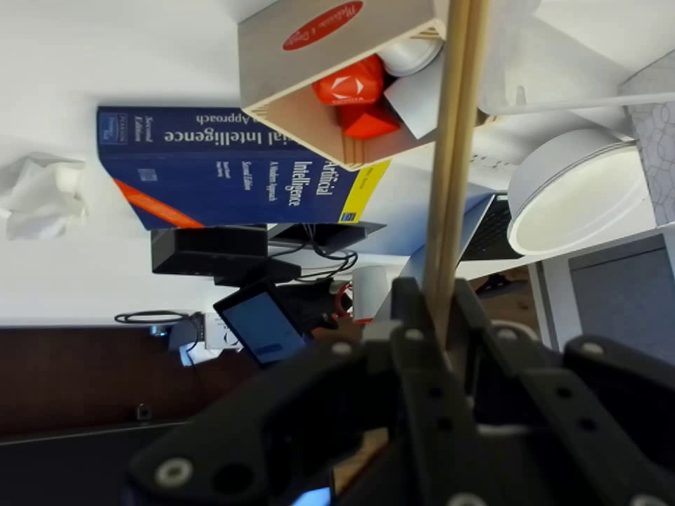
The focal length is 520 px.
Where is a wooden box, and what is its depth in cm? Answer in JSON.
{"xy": [304, 37], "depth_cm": 29.5}
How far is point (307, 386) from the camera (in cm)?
10.6
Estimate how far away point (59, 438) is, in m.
1.286
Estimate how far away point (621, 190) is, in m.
0.534
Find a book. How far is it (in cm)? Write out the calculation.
Position in the image: (207, 171)
Edges: (105, 168), (386, 168)
Apparent span = 386 - 105 = 281 px
Physical span ~ 23.8 cm
Depth = focal length * physical span / apparent span = 520 * 23.8 / 281 = 44.0 cm
